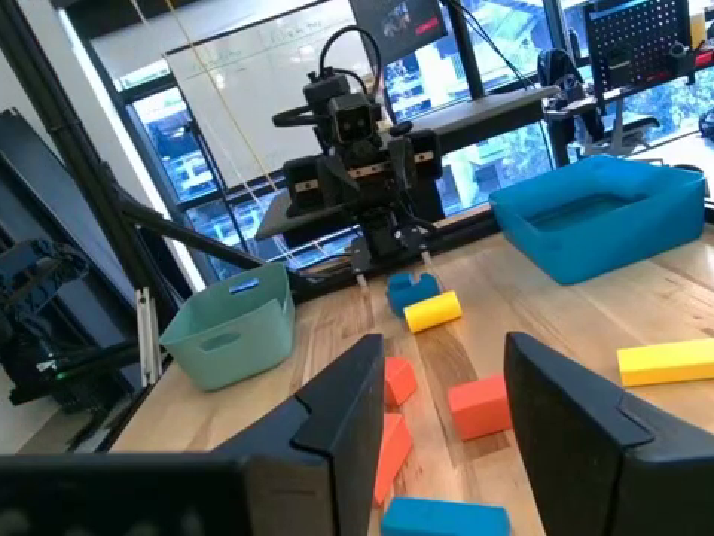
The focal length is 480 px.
- Rotating the picture 90 degrees counterclockwise, which would sit farther left, the red-orange cube seen at column 476, row 396 or the small blue cube seen at column 417, row 515?
= the red-orange cube
- If a gradient fades the image to black at its top edge, which of the small blue cube seen at column 417, row 515 or the red-orange cube seen at column 476, row 396 would be dimmed more?
= the red-orange cube
